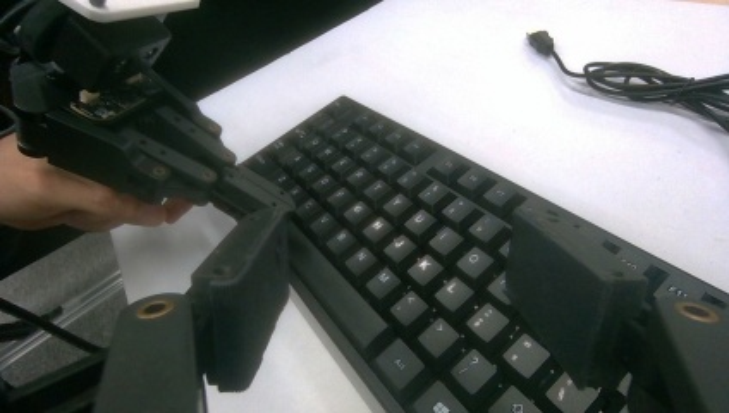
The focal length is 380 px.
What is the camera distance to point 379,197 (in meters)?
0.223

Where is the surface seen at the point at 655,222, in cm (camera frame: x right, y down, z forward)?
(15.1, 0.9, 19.2)

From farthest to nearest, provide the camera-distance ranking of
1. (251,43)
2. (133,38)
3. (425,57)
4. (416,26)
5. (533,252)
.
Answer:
(251,43) > (416,26) > (425,57) > (133,38) > (533,252)

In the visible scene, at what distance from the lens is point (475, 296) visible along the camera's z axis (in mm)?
167

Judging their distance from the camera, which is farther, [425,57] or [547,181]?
[425,57]

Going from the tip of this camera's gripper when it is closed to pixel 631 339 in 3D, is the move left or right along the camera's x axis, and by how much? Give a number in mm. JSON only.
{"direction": "right", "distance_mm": 39}

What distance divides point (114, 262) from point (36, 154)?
1.286 meters

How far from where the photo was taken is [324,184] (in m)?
0.244

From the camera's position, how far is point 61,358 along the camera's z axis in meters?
1.018

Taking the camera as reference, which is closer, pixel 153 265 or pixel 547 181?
pixel 547 181

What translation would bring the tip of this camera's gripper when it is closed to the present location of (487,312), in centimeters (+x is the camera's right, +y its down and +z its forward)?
(4.4, 3.9, 4.7)

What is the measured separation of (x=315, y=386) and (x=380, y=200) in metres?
0.105

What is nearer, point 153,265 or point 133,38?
point 133,38

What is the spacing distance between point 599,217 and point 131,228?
0.326 metres

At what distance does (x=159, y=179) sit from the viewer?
0.572 ft

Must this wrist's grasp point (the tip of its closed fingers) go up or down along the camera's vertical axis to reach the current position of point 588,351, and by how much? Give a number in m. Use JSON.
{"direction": "down", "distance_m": 0.021}

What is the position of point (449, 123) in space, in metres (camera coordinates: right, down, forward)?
(0.066, -0.064, 0.289)

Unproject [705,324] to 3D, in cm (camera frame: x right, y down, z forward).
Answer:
(5.4, 1.9, 5.9)

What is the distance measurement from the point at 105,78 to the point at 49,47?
2.3 cm

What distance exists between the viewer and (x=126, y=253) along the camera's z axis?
0.909 ft

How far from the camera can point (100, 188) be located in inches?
7.63

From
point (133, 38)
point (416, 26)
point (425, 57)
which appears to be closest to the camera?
point (133, 38)

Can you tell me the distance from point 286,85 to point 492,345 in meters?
0.339

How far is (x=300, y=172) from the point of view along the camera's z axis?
25.8 cm

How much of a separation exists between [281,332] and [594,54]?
0.321 meters

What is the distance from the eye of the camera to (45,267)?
1.316 meters

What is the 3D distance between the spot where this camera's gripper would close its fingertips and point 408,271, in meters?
0.077
